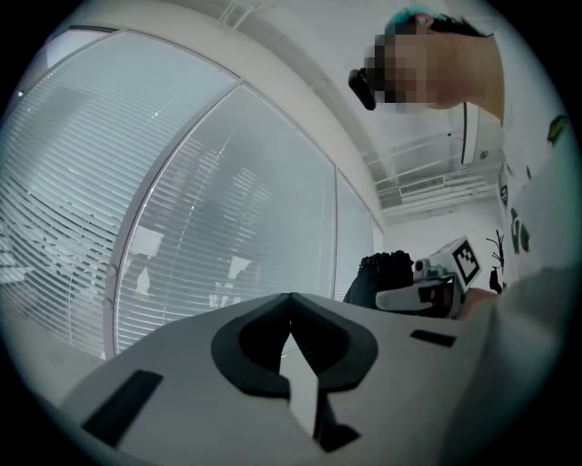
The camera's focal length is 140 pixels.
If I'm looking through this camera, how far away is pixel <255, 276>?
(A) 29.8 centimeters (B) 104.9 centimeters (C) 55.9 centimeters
(C)
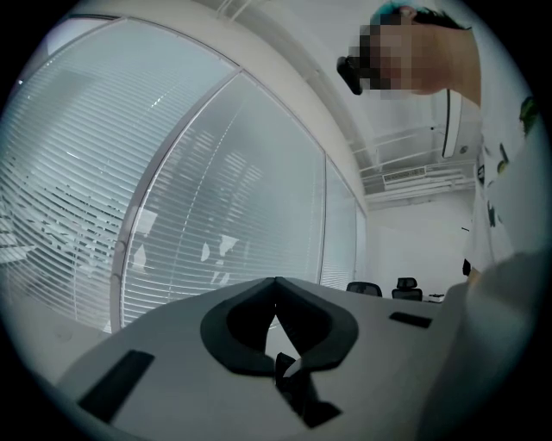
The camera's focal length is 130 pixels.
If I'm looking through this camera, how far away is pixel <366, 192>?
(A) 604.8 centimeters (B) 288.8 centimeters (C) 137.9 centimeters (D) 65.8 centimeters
(B)
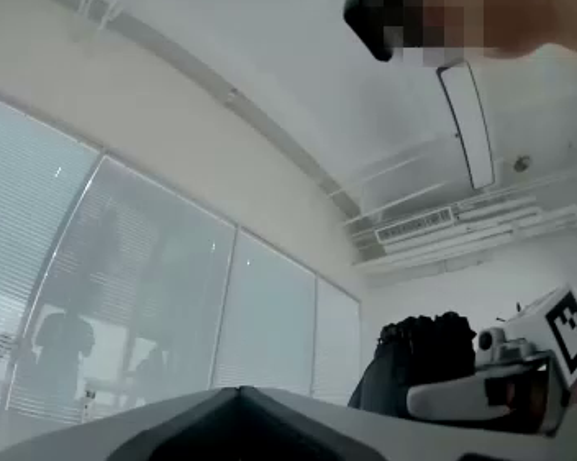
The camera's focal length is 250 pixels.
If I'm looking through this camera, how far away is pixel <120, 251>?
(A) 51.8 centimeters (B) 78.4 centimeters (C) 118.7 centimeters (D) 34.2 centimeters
(C)
